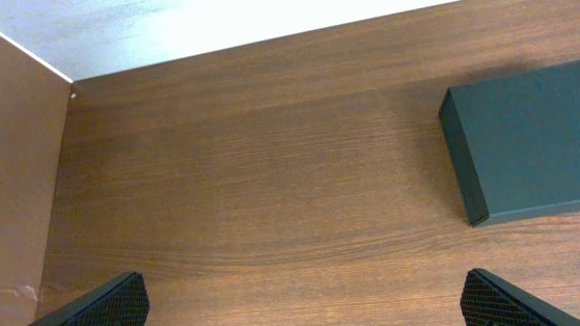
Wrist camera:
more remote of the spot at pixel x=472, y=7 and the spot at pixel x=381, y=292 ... The spot at pixel x=472, y=7.
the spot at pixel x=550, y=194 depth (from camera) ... 14.8 inches.
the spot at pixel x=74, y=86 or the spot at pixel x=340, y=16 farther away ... The spot at pixel x=74, y=86.
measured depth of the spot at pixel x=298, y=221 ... 20.5 inches.
